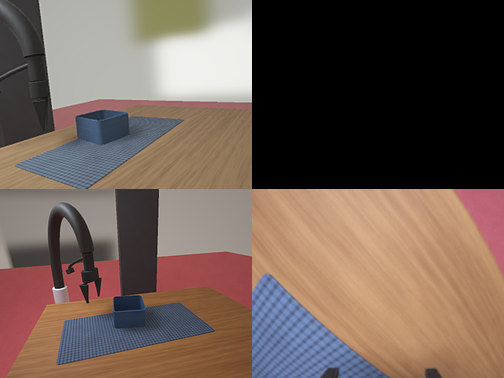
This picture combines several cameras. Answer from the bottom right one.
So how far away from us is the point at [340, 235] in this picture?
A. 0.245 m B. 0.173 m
B.
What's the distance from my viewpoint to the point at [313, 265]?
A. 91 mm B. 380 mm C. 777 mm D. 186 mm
D.
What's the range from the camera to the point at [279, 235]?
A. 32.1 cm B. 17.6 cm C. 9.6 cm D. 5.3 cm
B.
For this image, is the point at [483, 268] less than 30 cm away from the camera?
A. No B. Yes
B.
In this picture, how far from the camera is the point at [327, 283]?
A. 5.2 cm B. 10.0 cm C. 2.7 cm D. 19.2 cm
D.
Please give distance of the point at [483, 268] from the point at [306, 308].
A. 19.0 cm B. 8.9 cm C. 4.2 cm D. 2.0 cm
A.
